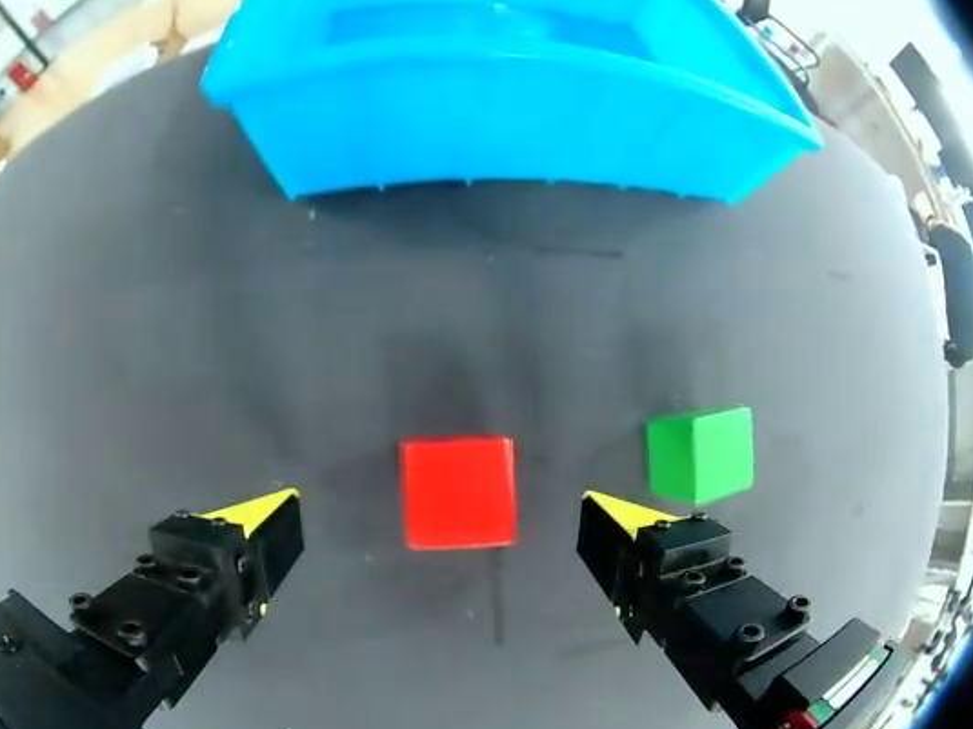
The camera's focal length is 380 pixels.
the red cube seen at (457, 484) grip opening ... 2.9 centimeters
